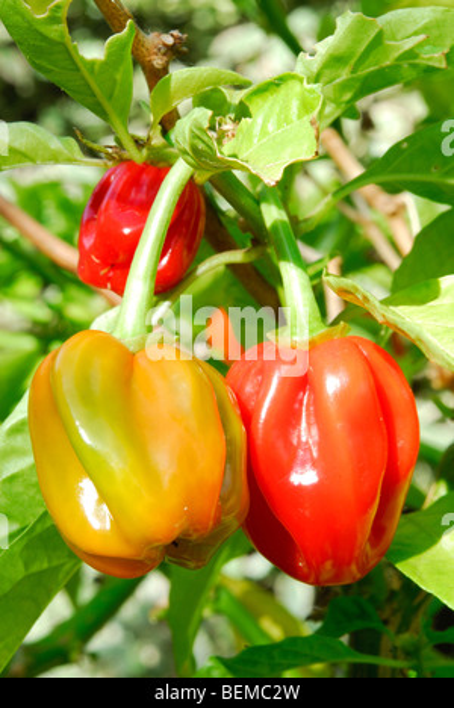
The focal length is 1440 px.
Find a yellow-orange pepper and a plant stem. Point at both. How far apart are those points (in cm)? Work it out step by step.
Yellow-orange pepper: pixel (138, 453), depth ≈ 24.6 cm
Plant stem: pixel (150, 254), depth ≈ 26.4 cm
Offset across the image ≈ 3.5 cm
Depth offset = 26.4 - 24.6 = 1.8 cm
Distance = sqrt(offset across the image^2 + depth offset^2) = sqrt(3.5^2 + 1.8^2) = 3.9 cm
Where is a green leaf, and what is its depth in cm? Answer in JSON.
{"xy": [292, 657], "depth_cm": 31.4}
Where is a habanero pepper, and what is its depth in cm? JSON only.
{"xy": [324, 454], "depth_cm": 25.5}
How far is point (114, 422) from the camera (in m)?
0.248
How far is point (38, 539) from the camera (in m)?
0.278
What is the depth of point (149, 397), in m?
0.250
